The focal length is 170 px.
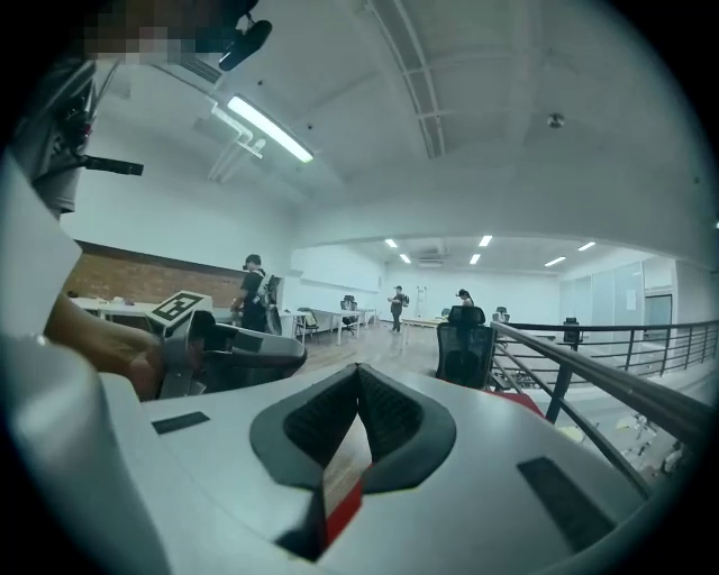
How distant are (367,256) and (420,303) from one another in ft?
8.513

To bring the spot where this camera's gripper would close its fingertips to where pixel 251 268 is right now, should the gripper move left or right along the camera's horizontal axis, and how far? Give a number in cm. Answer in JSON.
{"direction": "left", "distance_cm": 149.5}

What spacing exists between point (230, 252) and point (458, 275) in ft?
21.176

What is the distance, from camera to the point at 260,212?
111.27 inches

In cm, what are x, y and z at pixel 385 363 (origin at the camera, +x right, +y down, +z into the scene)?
(47.7, 150.2, 300.6)

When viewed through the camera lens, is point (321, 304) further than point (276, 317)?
Yes

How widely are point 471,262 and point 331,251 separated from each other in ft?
14.654

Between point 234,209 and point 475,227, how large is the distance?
12.430ft

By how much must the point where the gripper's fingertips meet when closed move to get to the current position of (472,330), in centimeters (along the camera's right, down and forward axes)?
(104.1, 38.0, 126.4)

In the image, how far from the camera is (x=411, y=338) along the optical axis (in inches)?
202.01

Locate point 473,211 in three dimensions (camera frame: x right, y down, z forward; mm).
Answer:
(1535, -987, 1949)

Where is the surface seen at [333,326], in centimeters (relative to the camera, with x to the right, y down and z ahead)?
(-87.6, 134.2, 523.3)

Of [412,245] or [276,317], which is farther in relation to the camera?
[412,245]

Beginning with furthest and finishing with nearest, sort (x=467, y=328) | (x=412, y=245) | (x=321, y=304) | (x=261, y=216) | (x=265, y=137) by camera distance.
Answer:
(x=412, y=245), (x=321, y=304), (x=261, y=216), (x=265, y=137), (x=467, y=328)

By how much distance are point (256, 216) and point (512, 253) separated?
7.195m

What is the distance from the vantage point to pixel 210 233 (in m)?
2.108

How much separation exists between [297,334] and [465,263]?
17.930ft

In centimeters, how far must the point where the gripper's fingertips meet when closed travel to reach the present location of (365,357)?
343.3

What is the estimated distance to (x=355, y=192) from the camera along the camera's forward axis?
2.825 metres

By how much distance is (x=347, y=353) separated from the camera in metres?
3.384

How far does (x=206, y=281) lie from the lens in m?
2.162

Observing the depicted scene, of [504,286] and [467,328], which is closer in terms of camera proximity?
[467,328]

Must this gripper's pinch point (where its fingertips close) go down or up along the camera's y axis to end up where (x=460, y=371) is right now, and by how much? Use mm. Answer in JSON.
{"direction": "down", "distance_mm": 732}

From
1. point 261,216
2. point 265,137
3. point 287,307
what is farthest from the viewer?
point 287,307

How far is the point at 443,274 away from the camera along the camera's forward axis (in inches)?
225.84

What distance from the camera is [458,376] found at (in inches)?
50.47

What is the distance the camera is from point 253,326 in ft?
6.444
